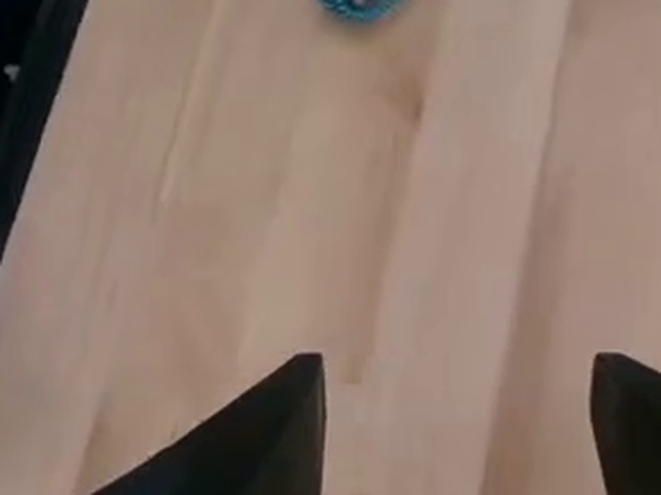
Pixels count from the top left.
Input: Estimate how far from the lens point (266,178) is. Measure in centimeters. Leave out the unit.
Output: 28.0
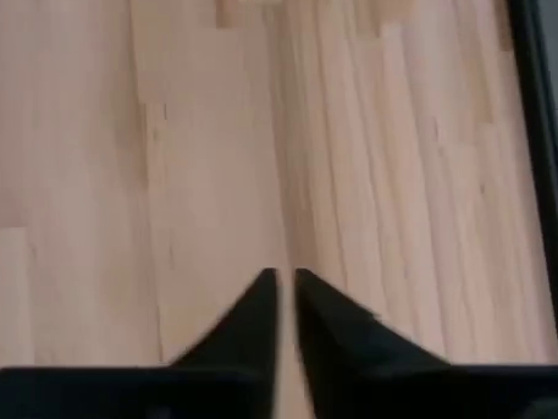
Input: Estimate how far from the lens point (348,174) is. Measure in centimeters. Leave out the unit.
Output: 37.1
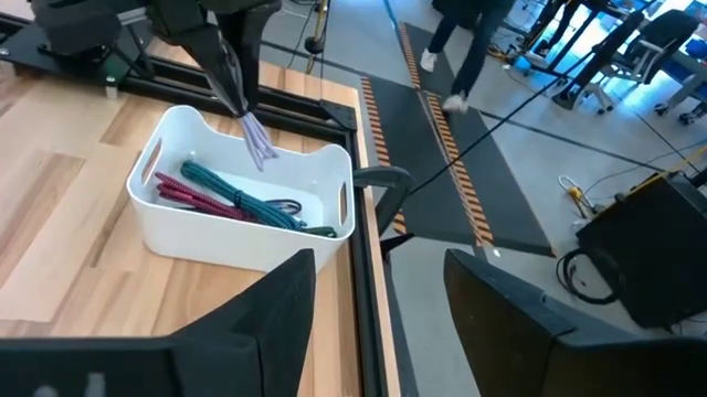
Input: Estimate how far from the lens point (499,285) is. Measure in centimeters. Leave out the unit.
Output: 7.9
